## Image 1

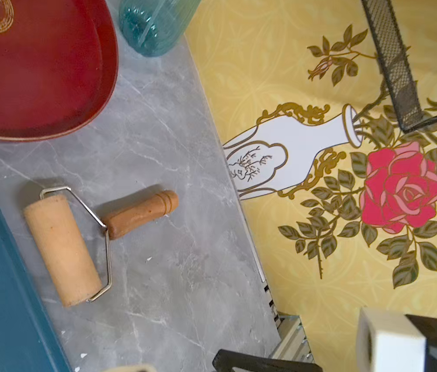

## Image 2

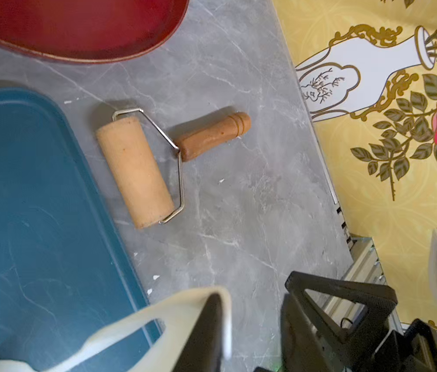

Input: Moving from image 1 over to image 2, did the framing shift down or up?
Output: down
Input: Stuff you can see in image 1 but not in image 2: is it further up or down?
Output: up
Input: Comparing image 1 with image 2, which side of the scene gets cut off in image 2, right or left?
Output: right
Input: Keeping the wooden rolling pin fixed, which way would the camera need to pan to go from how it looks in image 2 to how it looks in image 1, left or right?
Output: right
